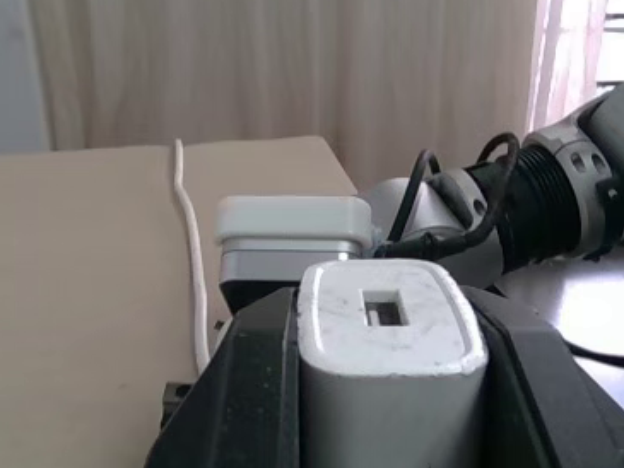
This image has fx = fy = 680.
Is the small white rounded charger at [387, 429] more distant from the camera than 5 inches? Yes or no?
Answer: No
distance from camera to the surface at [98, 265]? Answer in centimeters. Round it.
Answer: 45
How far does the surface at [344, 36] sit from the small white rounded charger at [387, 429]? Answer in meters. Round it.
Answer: 1.58
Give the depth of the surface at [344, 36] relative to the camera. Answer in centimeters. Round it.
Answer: 158
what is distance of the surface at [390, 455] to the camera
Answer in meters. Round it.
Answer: 0.08
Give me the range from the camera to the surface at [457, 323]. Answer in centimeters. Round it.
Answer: 8
